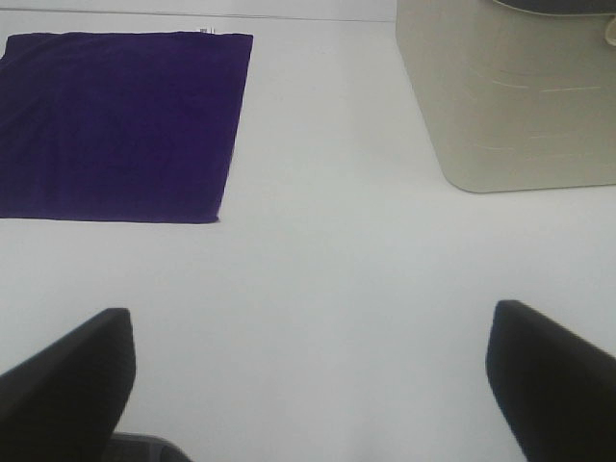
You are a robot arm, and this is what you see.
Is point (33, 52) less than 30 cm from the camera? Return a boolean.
False
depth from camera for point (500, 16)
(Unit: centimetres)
31.0
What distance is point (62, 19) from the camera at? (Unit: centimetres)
64.7
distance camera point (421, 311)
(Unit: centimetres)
36.7
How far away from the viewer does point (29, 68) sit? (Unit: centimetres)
56.6
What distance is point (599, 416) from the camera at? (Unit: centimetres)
8.0
